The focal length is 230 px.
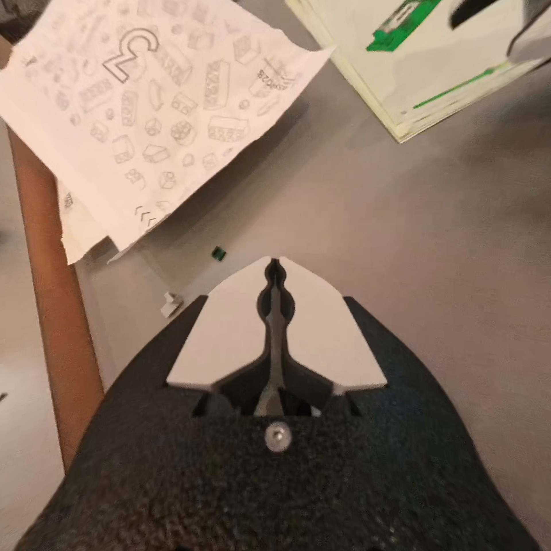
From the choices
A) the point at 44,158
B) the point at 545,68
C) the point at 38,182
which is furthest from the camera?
the point at 38,182

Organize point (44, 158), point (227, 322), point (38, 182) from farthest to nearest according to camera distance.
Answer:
1. point (38, 182)
2. point (44, 158)
3. point (227, 322)

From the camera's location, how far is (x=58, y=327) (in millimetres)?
159

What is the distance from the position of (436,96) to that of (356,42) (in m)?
0.076

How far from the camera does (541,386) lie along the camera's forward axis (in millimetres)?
107

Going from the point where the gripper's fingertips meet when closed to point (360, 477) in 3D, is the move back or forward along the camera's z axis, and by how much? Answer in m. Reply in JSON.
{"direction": "back", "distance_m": 0.100}

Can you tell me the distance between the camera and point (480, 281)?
12.2 cm

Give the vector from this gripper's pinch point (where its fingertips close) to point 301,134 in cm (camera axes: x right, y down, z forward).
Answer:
(1.9, -9.4, 2.4)

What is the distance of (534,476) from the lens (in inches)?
4.00

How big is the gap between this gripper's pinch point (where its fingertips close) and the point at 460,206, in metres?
0.111

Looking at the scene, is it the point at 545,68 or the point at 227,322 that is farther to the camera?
the point at 545,68

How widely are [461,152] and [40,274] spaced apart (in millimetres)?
292

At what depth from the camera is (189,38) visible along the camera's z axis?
0.154 m

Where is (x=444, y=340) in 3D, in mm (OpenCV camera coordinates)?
(88, 34, 121)

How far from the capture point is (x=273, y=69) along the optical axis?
0.493 ft

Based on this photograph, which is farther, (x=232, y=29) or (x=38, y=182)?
(x=38, y=182)

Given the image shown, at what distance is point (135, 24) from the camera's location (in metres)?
0.159

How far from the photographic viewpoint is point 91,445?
2.02 inches

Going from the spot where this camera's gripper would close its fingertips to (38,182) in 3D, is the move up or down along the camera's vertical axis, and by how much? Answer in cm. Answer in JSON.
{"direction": "up", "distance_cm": 7.5}

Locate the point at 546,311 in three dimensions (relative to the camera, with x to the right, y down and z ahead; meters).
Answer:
(0.132, 0.018, 0.113)

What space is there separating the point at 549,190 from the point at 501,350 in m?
0.090

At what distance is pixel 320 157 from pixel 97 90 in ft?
0.531

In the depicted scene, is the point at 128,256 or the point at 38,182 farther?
the point at 38,182

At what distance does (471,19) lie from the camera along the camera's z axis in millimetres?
152

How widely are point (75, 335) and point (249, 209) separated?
154 millimetres

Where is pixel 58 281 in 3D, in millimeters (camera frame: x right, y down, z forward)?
(-166, 4, 176)

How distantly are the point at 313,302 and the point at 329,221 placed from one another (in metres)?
0.076
